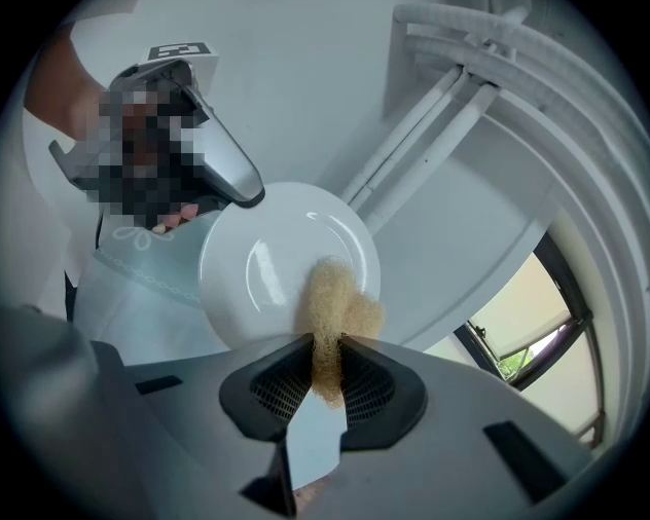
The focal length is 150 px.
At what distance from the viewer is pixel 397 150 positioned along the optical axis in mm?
559

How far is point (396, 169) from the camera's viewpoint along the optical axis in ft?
1.918

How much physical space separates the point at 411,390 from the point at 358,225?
0.428 ft

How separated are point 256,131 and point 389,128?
77.7 centimetres

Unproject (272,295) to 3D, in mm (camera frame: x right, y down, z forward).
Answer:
(-39, 26, 109)

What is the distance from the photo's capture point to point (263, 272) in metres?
0.108

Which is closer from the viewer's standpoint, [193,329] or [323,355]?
[323,355]

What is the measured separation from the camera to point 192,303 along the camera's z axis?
0.228 meters

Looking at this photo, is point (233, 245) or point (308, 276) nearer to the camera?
point (233, 245)

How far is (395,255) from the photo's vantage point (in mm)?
773

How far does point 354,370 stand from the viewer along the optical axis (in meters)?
0.083

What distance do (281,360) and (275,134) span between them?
2.623 feet

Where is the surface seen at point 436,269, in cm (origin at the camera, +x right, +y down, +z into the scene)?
(54.5, 4.8, 66.6)

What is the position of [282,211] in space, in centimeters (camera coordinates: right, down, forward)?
(-3.3, -3.8, 11.5)

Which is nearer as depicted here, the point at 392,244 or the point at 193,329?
the point at 193,329

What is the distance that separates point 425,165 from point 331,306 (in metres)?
0.684

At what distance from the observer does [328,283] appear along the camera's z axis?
11.8 centimetres

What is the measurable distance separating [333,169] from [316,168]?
138mm

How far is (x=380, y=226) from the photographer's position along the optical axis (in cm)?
63.5

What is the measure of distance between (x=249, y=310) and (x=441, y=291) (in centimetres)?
84.5

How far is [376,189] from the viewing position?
2.089 feet

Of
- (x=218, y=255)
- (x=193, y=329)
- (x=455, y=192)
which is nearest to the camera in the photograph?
(x=218, y=255)

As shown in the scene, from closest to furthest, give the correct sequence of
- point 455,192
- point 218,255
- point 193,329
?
point 218,255
point 193,329
point 455,192
